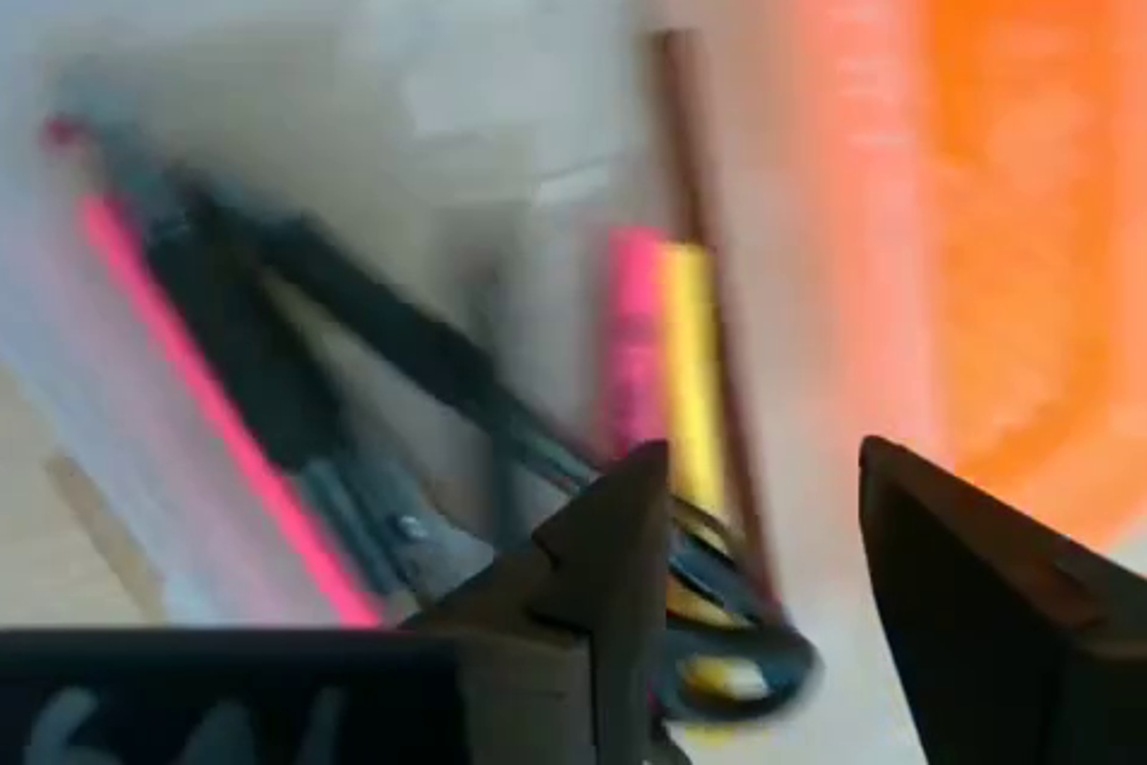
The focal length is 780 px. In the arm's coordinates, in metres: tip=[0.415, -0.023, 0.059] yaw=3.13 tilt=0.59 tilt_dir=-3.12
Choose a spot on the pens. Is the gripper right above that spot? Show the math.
Pens: pixel (681, 381)
Where the gripper would land: (575, 341)
Error right in the picture ≈ 0.021 m
Error up in the picture ≈ -0.011 m
Picture right, in the arm's axes = (cos(yaw), sin(yaw)) = (cos(3.13), sin(3.13)) = (-1.000, 0.012)
Picture up, in the arm's axes = (-sin(yaw), cos(yaw)) = (-0.012, -1.000)
Move = error right × picture right + error up × picture up = 0.021 × (-1.000, 0.012) + (-0.011) × (-0.012, -1.000) = (-0.021, 0.011) m
Goal = tip + move = (0.415, -0.023) + (-0.021, 0.011) = (0.394, -0.012) m
Distance to move = √((-0.021)² + 0.011²) = 0.024 m
Lined up (within 0.02 m)? 0.024 ≥ 0.02, so no
